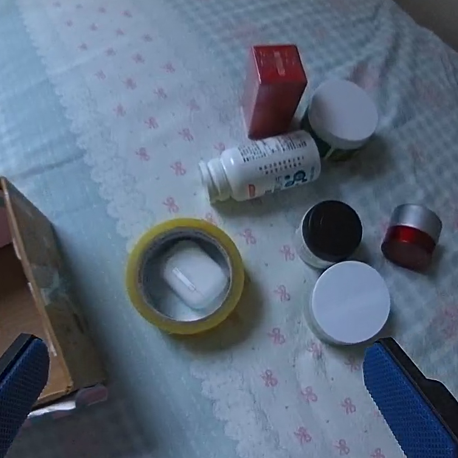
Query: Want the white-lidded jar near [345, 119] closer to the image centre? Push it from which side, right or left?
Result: Right
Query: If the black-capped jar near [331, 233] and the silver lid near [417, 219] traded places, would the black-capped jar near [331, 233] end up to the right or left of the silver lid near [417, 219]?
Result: Right
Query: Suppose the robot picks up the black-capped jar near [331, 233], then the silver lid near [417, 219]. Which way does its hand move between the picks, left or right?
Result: Right
